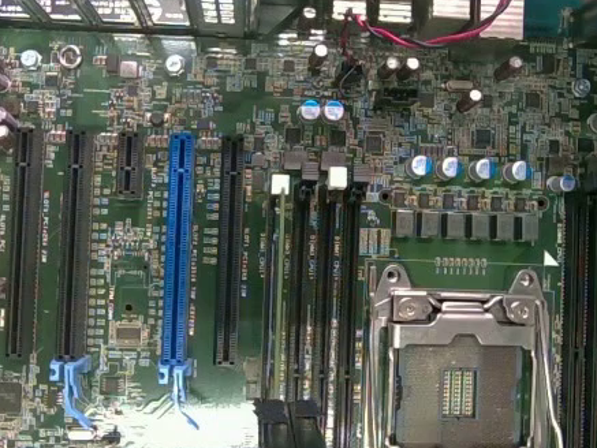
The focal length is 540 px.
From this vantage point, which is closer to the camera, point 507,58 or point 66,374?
point 66,374

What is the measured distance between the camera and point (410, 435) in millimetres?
221

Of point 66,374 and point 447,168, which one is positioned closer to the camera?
point 66,374

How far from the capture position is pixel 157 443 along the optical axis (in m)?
0.213

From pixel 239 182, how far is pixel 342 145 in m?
0.045

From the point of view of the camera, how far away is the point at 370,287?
0.222 m

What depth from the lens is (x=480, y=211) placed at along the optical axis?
229mm

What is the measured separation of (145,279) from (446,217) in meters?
0.124

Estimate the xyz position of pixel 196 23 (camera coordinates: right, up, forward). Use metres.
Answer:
(-0.040, 0.078, 0.206)

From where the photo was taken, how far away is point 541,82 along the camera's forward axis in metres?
0.233

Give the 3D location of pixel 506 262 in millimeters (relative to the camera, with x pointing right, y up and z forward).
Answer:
(86, -16, 229)

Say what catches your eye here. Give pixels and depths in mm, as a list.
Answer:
- empty processor socket [461, 383]: 224 mm

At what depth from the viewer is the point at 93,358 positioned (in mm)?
211

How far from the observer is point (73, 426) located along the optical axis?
0.210m

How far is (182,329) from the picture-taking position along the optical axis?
0.207m

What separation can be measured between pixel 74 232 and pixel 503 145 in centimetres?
18.0

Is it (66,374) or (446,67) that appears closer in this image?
(66,374)

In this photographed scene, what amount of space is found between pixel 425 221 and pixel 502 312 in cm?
5.0
